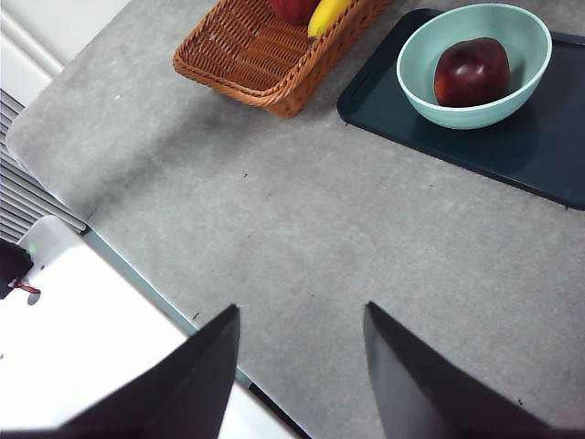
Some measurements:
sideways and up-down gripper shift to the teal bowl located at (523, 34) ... right by 188 millimeters, up by 91 millimeters
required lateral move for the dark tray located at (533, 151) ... right
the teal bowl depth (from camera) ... 349 millimeters
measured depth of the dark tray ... 345 millimeters
